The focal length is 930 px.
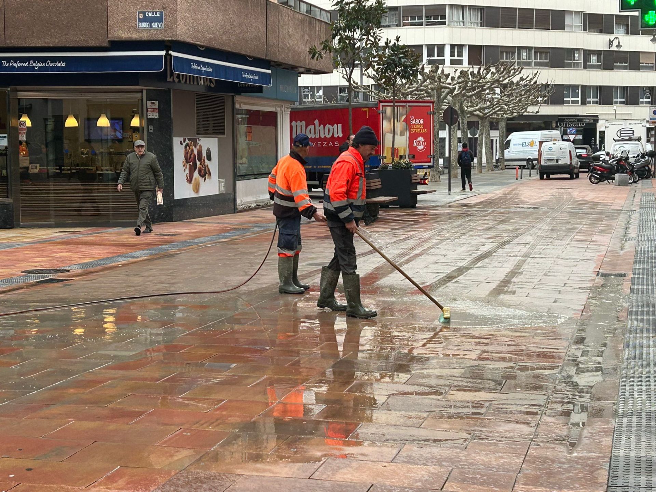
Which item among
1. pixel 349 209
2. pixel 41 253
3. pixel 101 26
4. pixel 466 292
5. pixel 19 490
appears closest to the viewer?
pixel 19 490

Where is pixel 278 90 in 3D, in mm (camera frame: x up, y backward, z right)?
(4181, -24906, -1317)

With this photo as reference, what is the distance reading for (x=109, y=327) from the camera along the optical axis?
27.6 feet

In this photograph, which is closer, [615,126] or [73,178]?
[73,178]

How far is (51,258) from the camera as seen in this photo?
13445mm

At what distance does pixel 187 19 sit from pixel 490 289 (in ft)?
33.3

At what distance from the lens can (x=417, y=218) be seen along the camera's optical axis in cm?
2095

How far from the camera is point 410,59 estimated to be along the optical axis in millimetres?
26484

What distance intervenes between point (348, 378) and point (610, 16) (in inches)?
2742

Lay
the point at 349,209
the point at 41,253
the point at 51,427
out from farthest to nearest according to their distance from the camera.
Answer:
the point at 41,253, the point at 349,209, the point at 51,427

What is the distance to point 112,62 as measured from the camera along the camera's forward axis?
17.8 meters

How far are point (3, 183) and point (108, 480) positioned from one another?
1509cm

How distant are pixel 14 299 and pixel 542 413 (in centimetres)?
651

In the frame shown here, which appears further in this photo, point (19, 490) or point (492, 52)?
point (492, 52)

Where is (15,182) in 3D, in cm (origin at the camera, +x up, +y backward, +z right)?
(126, -1831, -617)

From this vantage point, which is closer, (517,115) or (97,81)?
(97,81)

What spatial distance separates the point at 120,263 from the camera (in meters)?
13.0

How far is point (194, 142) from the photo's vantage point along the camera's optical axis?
814 inches

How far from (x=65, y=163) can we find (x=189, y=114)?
10.3 feet

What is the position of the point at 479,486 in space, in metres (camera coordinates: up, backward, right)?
(-1.12, -4.32, 0.71)

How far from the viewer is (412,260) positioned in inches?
520

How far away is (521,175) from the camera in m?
45.7

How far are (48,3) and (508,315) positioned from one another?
12.4 metres
